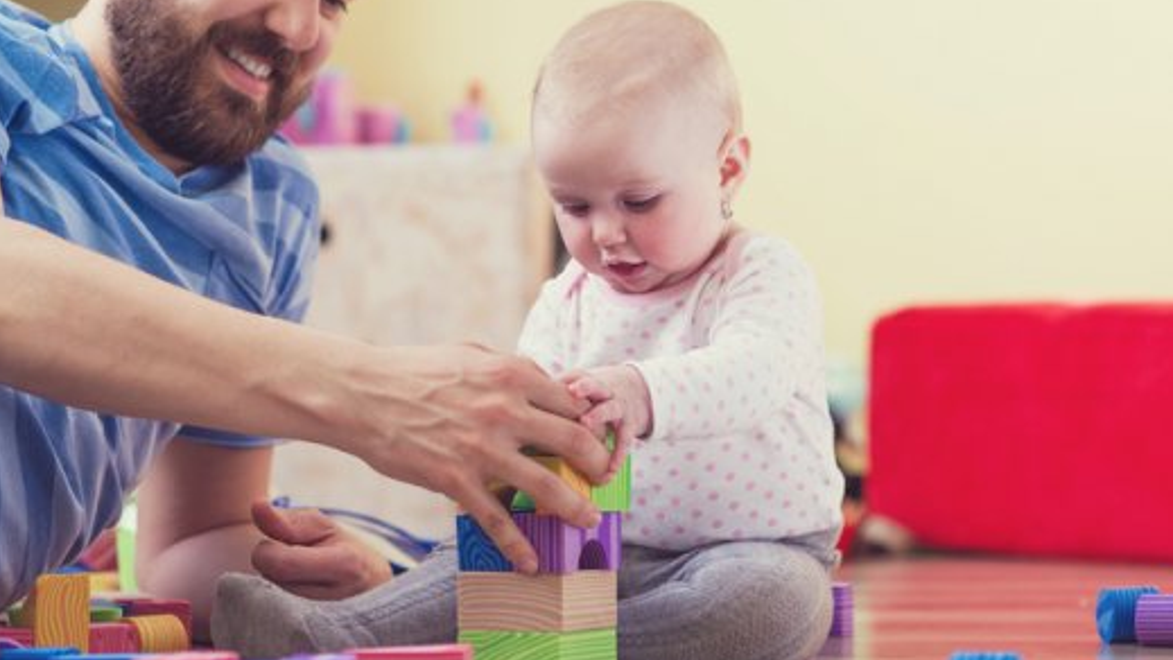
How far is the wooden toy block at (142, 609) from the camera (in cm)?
172.8
